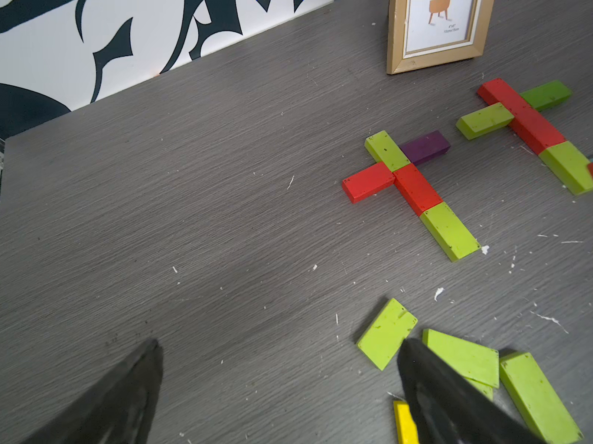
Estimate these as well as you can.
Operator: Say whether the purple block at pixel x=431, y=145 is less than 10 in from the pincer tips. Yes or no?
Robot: no
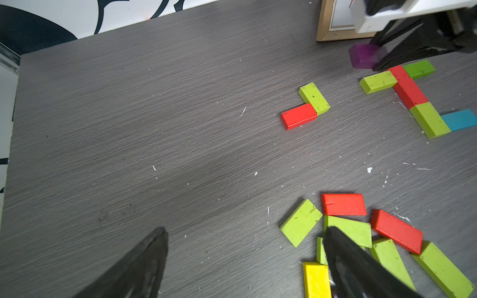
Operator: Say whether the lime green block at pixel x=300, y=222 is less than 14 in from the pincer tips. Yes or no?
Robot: yes
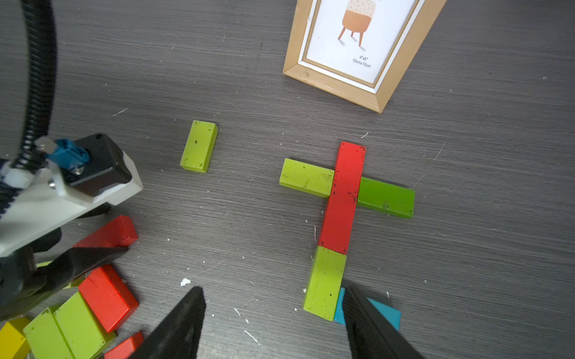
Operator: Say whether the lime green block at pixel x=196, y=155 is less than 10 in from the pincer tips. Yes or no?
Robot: yes
